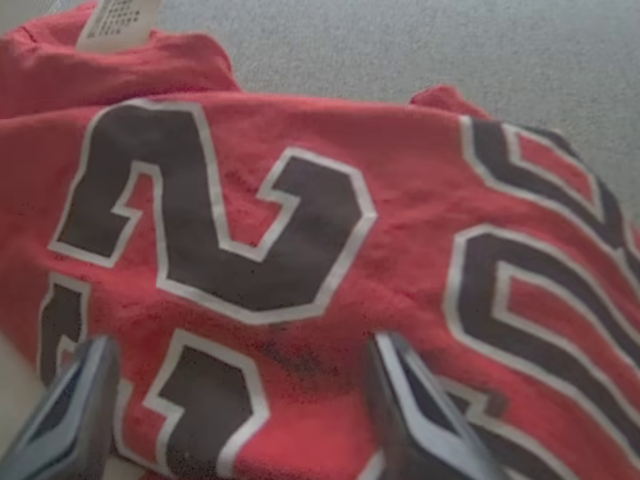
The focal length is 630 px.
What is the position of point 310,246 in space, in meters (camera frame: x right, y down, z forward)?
(-0.002, 0.001, 0.118)

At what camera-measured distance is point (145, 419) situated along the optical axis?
112mm

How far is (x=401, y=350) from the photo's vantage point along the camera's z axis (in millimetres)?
100

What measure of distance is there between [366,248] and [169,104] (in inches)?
2.57

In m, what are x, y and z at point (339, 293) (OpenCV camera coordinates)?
(0.003, 0.009, 0.112)

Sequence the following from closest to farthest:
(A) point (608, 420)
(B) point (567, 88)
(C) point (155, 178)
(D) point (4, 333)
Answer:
1. (A) point (608, 420)
2. (C) point (155, 178)
3. (D) point (4, 333)
4. (B) point (567, 88)

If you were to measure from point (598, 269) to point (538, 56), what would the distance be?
165 millimetres

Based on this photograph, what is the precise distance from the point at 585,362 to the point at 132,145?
0.11 metres

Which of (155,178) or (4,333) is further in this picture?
(4,333)

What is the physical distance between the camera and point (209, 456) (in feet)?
0.33

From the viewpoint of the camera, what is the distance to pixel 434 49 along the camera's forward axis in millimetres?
260

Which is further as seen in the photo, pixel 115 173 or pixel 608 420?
pixel 115 173

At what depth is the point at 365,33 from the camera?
265mm

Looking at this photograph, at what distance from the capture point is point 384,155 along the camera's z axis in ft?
0.43

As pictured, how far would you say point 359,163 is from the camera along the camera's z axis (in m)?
0.13

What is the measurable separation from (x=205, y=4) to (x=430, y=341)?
22.3 centimetres

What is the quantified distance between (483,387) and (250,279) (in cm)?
4.4

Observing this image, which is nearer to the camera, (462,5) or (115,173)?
(115,173)

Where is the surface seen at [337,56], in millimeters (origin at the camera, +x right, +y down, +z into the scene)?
(6, -72, 253)

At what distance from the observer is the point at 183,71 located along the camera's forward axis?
0.534 feet

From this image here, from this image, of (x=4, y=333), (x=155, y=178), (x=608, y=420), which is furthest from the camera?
(x=4, y=333)

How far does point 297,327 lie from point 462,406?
0.097ft

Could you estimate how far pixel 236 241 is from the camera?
4.81 inches
